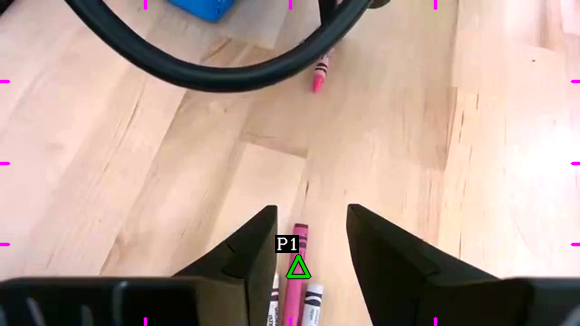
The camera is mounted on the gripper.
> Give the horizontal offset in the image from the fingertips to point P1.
Something like 0.2 inches left.
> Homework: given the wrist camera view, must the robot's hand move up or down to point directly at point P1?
Down, as the camera sees it.
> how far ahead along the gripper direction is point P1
1.4 inches forward.
